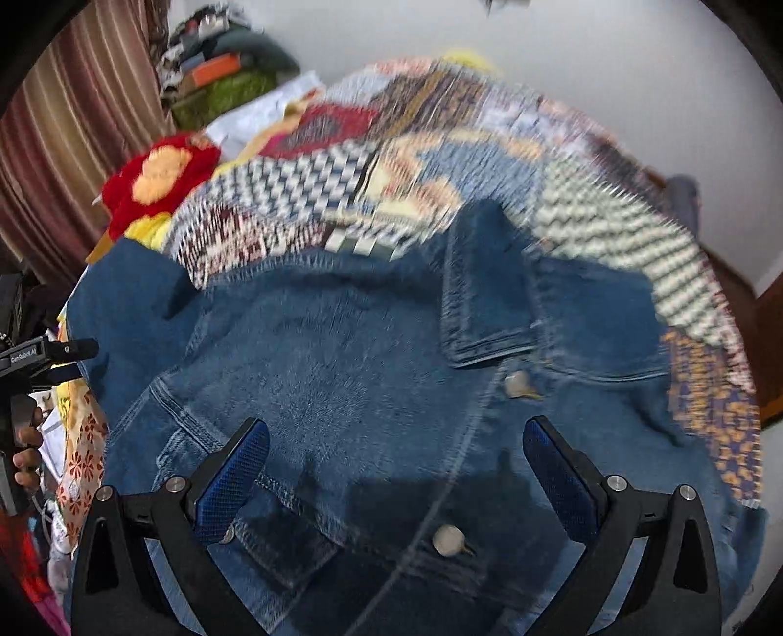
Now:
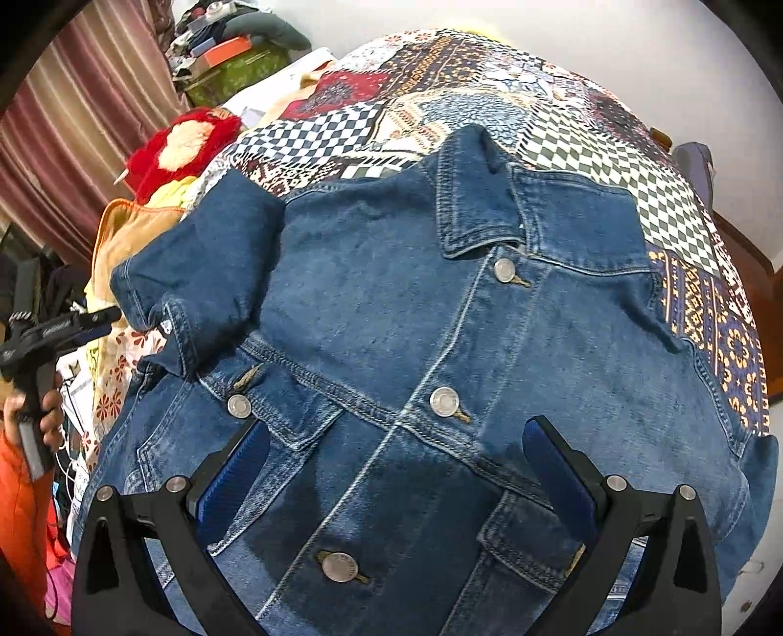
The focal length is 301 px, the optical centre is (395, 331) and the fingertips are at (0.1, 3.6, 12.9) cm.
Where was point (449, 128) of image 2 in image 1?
[453, 192]
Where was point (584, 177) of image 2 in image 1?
[600, 260]
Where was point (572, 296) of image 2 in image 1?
[585, 407]
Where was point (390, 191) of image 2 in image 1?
[387, 279]
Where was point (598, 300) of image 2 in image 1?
[611, 408]
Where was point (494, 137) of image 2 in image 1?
[502, 205]
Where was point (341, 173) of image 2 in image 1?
[326, 240]
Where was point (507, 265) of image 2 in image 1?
[520, 379]
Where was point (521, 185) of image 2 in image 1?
[536, 276]
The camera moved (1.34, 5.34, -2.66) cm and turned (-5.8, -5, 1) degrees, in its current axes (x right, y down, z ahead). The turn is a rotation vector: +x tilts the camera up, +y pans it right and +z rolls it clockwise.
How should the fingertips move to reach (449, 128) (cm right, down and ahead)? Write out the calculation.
Same point in image 1: (453, 192)
Lens distortion: too large to triangulate
Depth ≈ 22.8 cm
Right of the camera ≈ 5.0 cm
Down from the camera ≈ -18.7 cm
Offset = (right, down, depth) - fingertips = (5.0, -18.7, 22.8) - (0.1, 3.6, 12.9) = (4.9, -22.3, 9.9) cm
If I closed now, would that point be between the fingertips? no
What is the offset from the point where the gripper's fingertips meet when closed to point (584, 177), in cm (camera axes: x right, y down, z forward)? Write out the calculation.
Same point in image 1: (600, 260)
Lens distortion: too large to triangulate
Depth ≈ 17.8 cm
Right of the camera ≈ 14.7 cm
Down from the camera ≈ -12.0 cm
Offset = (right, down, depth) - fingertips = (14.7, -12.0, 17.8) - (0.1, 3.6, 12.9) = (14.6, -15.6, 4.9) cm
If I closed now, would that point be between the fingertips? no
